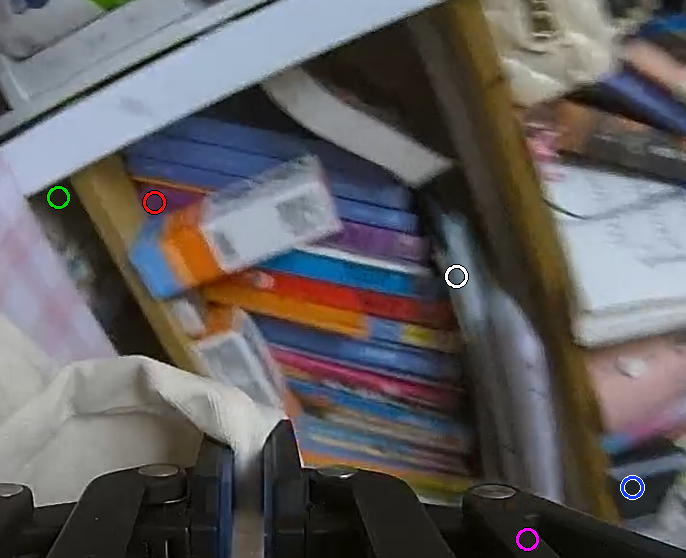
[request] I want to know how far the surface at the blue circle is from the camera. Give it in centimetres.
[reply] 61.6 centimetres.
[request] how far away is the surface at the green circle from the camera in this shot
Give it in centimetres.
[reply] Approximately 49.2 centimetres.
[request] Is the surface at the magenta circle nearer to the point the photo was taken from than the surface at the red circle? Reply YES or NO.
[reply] YES
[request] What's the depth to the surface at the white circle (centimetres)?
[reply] Estimated at 56.3 centimetres.
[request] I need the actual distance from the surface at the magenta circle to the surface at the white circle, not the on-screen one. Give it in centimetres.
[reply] It comes to 48.5 centimetres.
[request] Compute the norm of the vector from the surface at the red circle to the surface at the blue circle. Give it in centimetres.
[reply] 49.4 centimetres or so.
